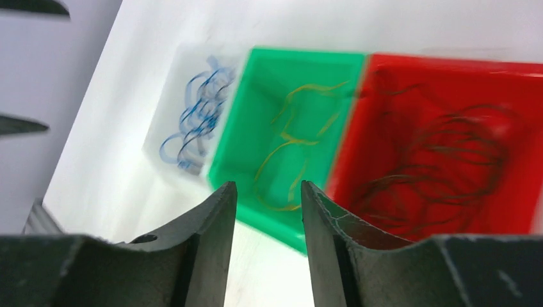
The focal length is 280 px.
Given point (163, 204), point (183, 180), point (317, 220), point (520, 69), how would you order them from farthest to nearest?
point (163, 204) > point (183, 180) > point (520, 69) > point (317, 220)

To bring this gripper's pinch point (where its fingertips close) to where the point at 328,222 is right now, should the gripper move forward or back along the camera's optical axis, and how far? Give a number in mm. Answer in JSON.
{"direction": "back", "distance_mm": 62}

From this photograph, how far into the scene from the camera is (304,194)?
0.415 ft

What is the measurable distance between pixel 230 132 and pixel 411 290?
0.247m

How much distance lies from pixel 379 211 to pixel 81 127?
2.060 feet

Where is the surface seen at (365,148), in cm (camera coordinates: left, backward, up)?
(-8.0, -23.1, 0.5)

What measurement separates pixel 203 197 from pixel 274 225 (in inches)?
5.81

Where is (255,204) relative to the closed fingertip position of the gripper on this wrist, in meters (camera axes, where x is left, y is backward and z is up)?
(0.015, -0.153, -0.038)

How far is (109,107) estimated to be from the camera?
1.824 feet

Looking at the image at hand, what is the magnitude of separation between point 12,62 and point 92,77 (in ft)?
0.440

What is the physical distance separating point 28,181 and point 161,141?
51.5cm

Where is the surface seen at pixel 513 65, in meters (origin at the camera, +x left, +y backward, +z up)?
(-0.149, -0.168, 0.055)

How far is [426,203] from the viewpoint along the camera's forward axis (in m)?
0.237

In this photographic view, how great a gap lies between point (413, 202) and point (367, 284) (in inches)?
8.60

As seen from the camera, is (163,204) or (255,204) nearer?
(255,204)

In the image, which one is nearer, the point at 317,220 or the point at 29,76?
the point at 317,220

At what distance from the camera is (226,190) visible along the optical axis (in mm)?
124

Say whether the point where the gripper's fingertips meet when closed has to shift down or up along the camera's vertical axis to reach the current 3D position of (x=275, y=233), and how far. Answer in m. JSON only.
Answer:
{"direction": "down", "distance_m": 0.060}

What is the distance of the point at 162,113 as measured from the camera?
1.129ft

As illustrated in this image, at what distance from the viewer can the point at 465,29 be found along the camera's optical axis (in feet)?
0.840

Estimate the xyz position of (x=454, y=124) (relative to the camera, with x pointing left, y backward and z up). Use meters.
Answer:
(-0.153, -0.228, 0.025)

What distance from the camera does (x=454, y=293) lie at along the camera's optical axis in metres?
0.030

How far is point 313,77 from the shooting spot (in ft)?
0.895

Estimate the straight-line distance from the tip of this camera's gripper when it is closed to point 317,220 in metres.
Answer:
0.058

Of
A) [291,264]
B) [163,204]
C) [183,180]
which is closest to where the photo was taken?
[291,264]

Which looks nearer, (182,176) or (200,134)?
(182,176)

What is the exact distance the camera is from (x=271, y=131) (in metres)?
0.329
